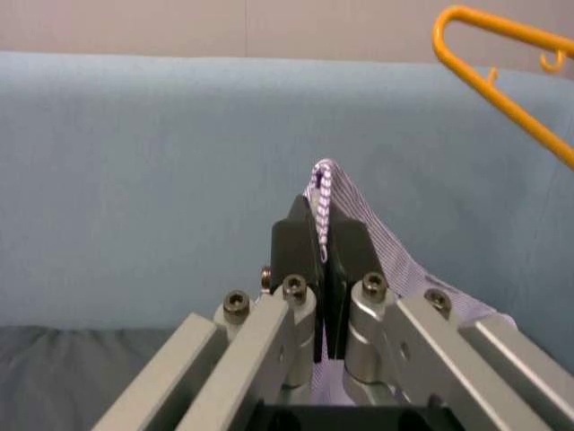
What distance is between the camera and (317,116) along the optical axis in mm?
487

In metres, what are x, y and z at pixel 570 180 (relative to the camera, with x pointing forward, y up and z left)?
(0.516, 0.049, -0.512)

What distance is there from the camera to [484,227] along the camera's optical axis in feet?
1.892

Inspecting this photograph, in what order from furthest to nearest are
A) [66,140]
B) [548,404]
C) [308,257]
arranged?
[66,140]
[308,257]
[548,404]

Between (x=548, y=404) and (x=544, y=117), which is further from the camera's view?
(x=544, y=117)

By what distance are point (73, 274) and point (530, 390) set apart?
671 millimetres

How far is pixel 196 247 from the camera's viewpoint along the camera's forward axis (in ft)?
1.802

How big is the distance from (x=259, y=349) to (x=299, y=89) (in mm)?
443

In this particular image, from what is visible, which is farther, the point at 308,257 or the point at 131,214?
the point at 131,214

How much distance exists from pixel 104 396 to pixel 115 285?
0.177 metres

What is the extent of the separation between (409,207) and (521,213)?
0.227 m

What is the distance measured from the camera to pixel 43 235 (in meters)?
0.523

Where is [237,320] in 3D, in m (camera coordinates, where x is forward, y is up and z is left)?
(0.087, -0.023, 0.014)

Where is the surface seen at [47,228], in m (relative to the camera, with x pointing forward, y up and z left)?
(0.518, -0.015, 0.428)

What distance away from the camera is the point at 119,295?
57.3cm

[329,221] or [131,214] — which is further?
[131,214]

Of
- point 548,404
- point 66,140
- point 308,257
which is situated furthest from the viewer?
point 66,140

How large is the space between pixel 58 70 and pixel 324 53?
1.539 feet

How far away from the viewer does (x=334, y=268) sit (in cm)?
10.2

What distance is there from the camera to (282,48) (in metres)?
0.584

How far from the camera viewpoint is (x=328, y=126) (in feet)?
1.623

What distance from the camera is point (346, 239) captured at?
11.1cm

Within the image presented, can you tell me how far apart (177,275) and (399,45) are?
58.1 cm
